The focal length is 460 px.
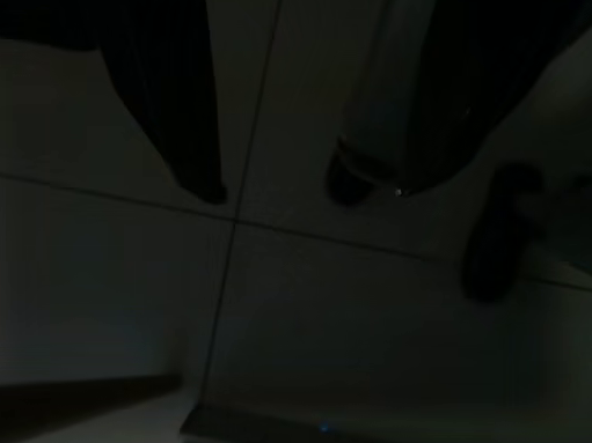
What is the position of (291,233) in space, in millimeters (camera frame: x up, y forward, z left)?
(-17, 650, 7)

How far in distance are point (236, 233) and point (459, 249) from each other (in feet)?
1.025

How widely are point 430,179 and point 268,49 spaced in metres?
0.609

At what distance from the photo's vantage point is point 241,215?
2.133ft

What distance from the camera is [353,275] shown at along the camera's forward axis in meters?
0.646

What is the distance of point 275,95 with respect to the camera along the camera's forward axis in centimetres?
65.6

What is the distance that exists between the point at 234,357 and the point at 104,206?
287 mm

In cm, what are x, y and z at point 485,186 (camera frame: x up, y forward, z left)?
(4.8, 65.8, -26.5)

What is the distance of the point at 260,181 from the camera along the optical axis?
65.2 cm

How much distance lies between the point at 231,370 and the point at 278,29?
1.596 feet

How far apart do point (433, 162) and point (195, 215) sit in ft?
1.904

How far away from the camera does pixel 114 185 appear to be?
2.141 ft

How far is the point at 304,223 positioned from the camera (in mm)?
649

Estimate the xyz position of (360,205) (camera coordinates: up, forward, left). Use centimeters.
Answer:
(2.2, 65.1, -9.0)

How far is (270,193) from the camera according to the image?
651 millimetres

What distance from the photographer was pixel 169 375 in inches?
25.02

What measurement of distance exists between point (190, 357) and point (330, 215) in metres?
0.284

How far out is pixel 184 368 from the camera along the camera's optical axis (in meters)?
0.638
